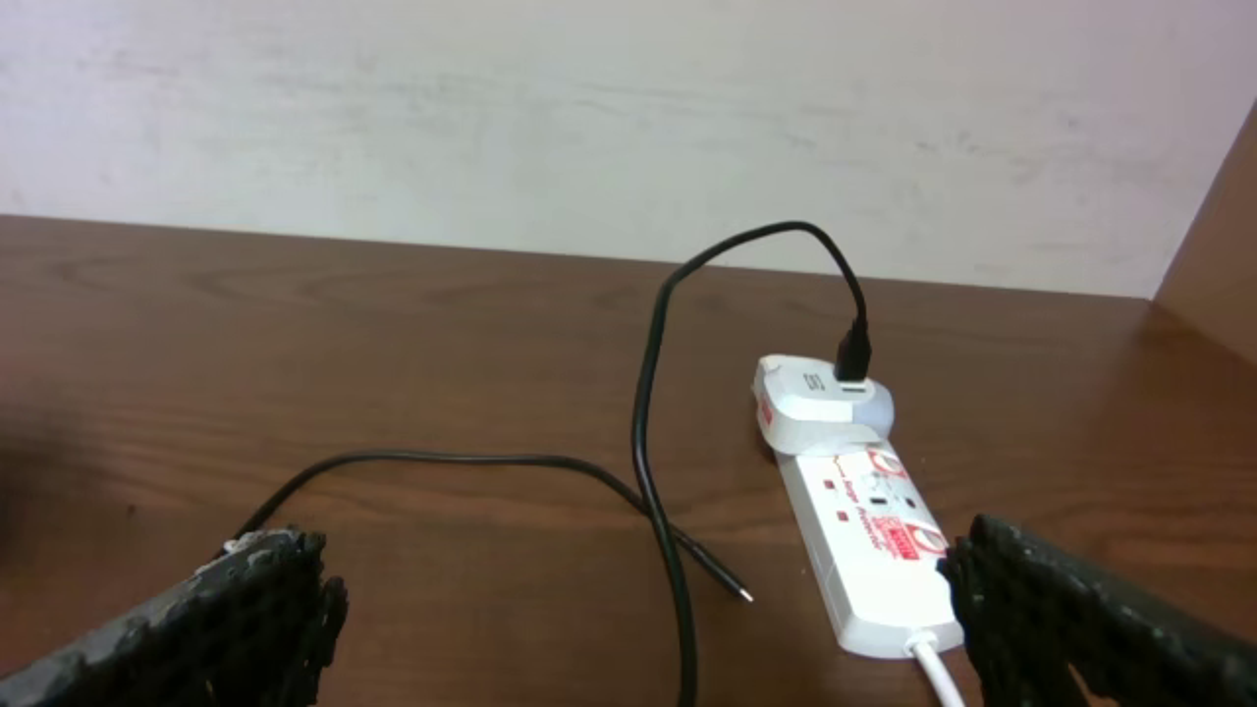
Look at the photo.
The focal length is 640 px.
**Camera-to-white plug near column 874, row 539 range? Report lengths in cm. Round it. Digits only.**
29

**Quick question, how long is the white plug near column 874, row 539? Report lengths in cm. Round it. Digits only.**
15

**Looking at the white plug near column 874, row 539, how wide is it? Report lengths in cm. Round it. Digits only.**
6

